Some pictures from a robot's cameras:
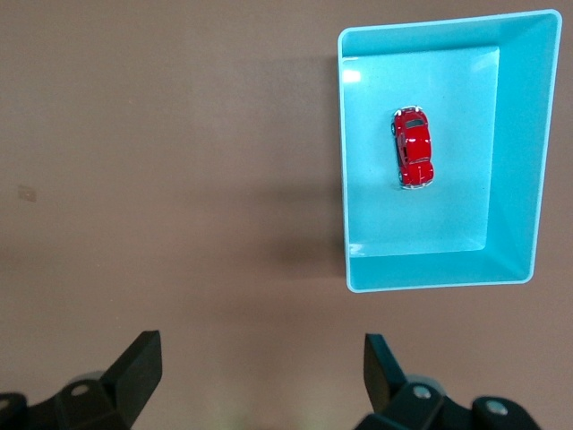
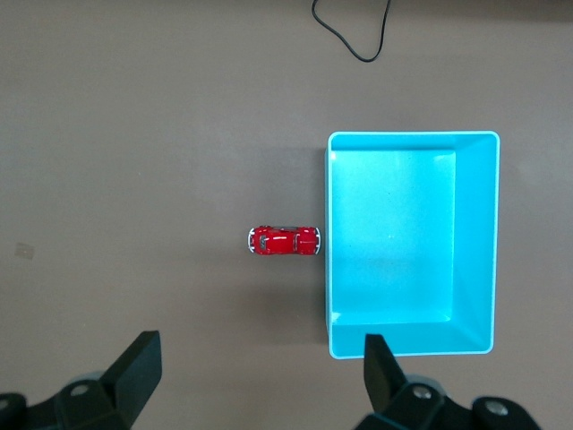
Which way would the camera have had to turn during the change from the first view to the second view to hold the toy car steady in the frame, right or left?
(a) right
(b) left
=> b
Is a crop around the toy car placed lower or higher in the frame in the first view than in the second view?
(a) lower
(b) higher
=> b
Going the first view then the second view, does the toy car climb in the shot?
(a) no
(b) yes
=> a
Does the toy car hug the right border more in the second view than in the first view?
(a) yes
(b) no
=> b
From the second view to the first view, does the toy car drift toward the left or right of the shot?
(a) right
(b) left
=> a
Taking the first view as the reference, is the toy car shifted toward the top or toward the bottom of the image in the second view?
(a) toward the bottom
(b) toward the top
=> a
